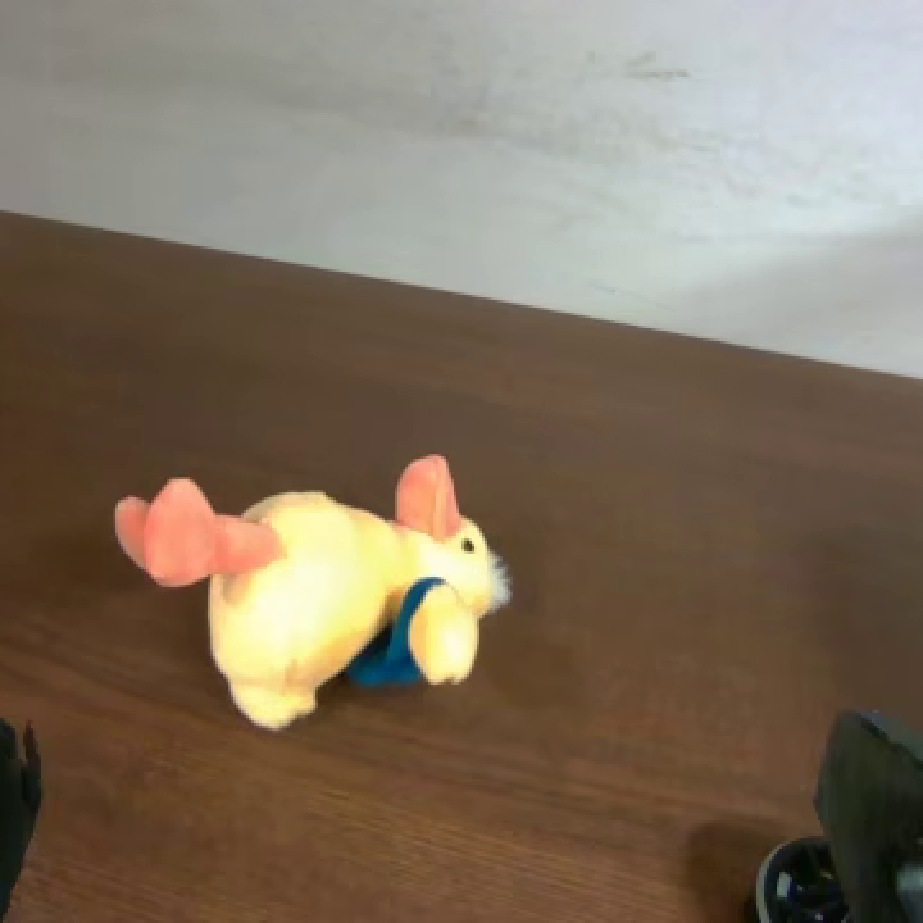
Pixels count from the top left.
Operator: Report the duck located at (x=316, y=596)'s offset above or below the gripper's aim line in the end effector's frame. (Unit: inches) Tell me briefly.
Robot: Shift 3.2 in down.
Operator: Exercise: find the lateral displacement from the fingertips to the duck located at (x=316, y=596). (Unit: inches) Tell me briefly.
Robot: 1.5 in to the left, roughly.
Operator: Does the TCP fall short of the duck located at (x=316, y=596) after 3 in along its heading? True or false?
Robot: true
